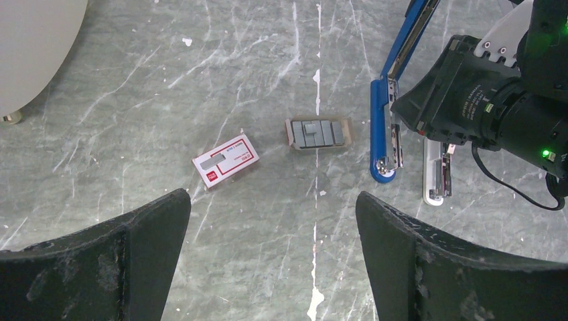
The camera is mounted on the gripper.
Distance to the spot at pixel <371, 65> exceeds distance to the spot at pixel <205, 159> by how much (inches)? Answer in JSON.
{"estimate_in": 5}
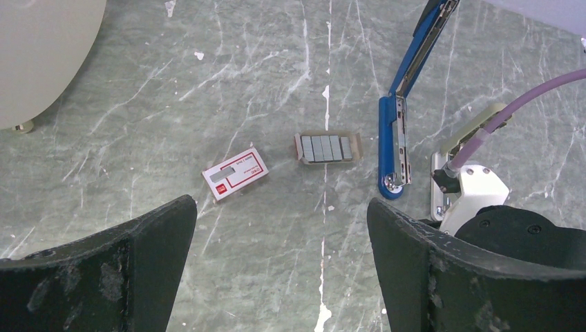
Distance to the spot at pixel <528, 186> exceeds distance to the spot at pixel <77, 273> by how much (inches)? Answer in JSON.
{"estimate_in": 17}
